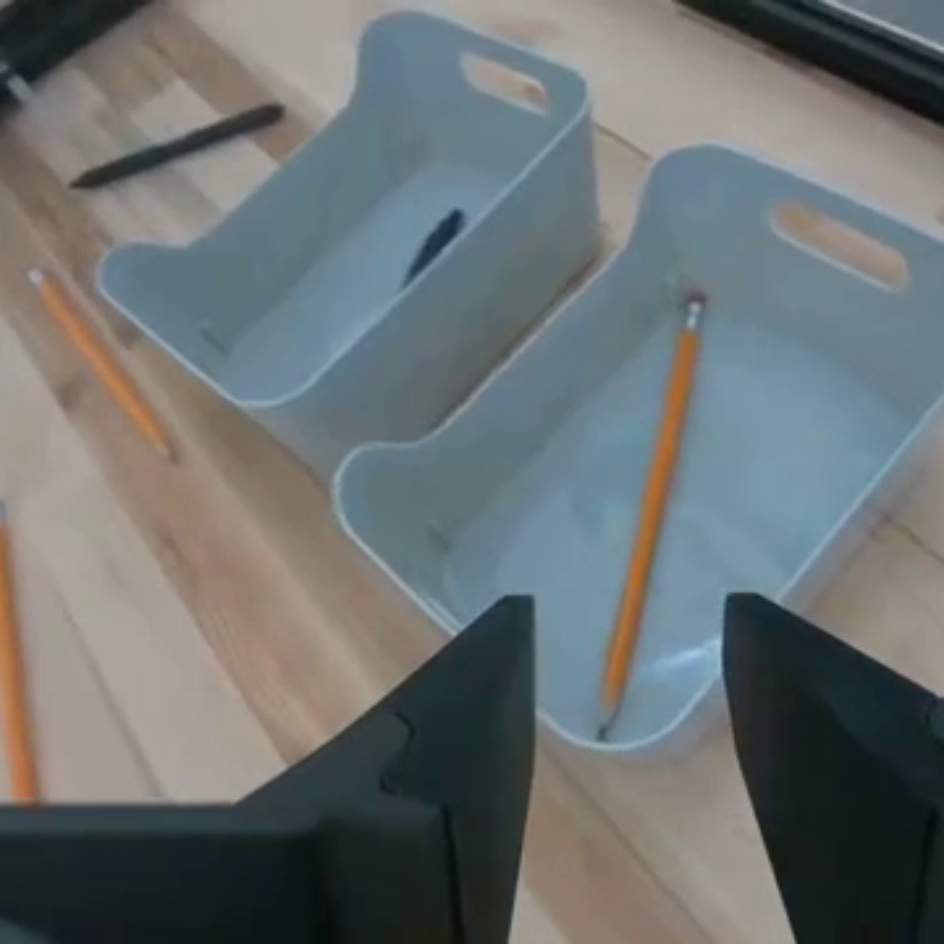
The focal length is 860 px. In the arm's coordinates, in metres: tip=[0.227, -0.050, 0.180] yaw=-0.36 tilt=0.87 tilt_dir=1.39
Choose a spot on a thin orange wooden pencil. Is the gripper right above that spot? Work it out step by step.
Thin orange wooden pencil: at (1, 591)
Spot straight below the gripper: (701, 815)
Offset right in the picture ≈ -0.306 m
Offset up in the picture ≈ 0.101 m
Picture right, in the arm's axes = (cos(yaw), sin(yaw)) = (cos(-0.36), sin(-0.36)) = (0.936, -0.352)
Picture up, in the arm's axes = (-sin(yaw), cos(yaw)) = (0.352, 0.936)
Move = offset right · picture right + offset up · picture up = -0.306 · (0.936, -0.352) + 0.101 · (0.352, 0.936) = (-0.251, 0.202) m
New position = tip + move = (0.227, -0.050) + (-0.251, 0.202) = (-0.024, 0.152) m
Distance to move = √((-0.251)² + 0.202²) = 0.322 m
Lined up (within 0.02 m)? 0.322 ≥ 0.02, so no
